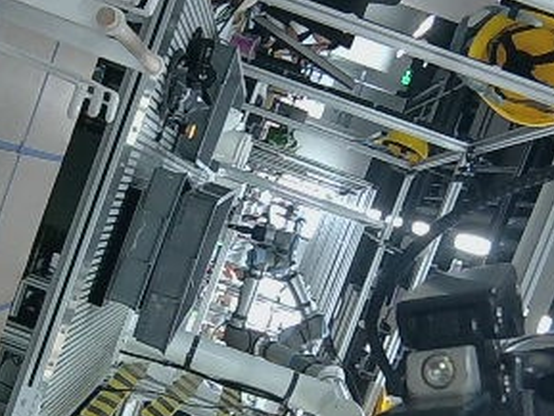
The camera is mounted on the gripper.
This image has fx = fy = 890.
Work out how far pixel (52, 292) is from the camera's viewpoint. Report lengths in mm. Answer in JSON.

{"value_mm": 1828}

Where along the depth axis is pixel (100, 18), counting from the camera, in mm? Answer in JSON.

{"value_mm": 626}

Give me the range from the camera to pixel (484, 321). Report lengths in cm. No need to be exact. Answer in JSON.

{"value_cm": 26}

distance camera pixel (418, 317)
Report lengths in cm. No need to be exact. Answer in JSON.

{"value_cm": 26}

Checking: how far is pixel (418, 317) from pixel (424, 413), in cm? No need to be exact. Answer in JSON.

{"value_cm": 3}

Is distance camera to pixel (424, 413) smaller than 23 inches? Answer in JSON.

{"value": true}

